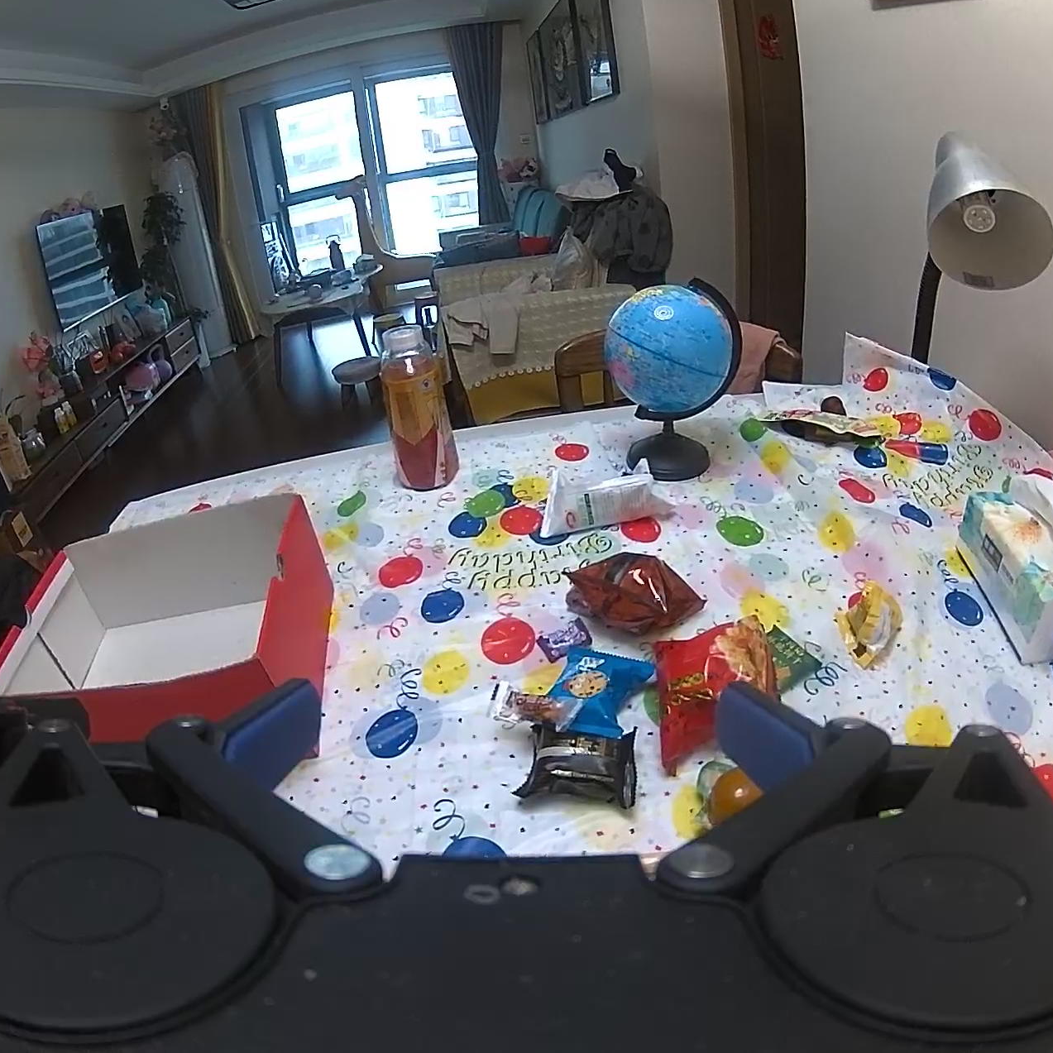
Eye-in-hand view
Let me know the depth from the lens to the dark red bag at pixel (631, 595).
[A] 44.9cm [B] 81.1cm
A
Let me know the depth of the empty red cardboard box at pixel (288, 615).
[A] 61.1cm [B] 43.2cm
B
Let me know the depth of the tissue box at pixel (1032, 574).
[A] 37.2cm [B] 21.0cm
A
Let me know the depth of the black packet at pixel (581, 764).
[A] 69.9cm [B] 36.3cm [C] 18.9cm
B
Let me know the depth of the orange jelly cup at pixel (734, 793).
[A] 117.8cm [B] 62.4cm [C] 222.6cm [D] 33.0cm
D
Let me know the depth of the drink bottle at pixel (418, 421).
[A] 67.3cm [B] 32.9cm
A
